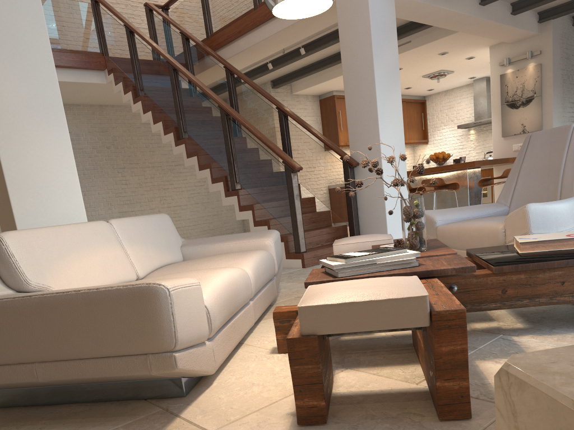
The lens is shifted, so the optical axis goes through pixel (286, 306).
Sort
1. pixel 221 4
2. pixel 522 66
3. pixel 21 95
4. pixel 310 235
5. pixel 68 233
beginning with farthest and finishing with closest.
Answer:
pixel 522 66 > pixel 221 4 > pixel 310 235 > pixel 21 95 > pixel 68 233

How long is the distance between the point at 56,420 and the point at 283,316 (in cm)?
107

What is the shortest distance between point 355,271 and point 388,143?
3822mm

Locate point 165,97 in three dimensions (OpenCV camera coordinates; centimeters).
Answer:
(-164, -282, 659)

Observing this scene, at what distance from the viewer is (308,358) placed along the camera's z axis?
1.56 metres

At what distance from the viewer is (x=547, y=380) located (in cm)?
51

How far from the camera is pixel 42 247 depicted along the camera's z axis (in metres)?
2.17

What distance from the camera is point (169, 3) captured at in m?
8.01

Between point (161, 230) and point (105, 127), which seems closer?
point (161, 230)

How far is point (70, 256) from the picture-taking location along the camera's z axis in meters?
2.34

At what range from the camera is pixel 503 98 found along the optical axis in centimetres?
823

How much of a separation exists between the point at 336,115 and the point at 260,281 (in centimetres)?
827

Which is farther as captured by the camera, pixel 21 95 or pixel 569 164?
pixel 569 164

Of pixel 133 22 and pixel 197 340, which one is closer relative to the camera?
pixel 197 340

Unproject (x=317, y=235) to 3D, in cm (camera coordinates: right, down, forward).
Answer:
(35, -82, 565)

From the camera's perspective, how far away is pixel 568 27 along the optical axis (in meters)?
7.85

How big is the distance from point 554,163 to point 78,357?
10.9 feet

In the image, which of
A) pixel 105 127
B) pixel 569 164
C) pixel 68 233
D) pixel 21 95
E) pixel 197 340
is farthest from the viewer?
pixel 105 127

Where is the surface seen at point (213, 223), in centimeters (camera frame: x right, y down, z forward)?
(-163, -182, 1080)

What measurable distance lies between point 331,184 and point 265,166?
0.94m

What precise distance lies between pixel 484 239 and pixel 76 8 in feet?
23.8

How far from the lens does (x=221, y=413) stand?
1.80m

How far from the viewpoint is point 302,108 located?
1019 centimetres
